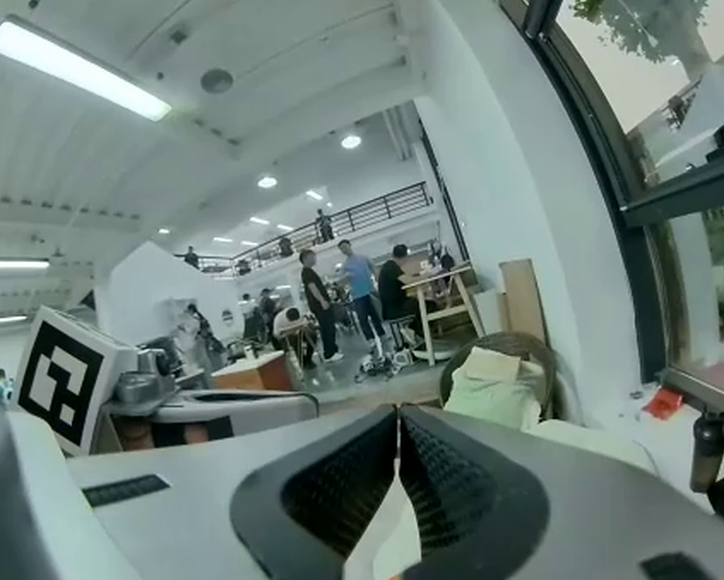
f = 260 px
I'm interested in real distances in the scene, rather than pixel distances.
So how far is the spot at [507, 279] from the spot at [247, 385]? 7.4ft
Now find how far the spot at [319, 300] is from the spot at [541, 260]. 8.7ft
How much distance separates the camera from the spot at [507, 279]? 5.0ft
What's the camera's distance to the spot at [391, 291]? 9.1ft
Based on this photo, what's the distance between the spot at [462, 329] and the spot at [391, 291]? 3.0ft
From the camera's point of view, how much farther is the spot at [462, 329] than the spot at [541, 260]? 6.0ft
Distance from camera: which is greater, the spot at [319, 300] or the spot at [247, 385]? The spot at [319, 300]
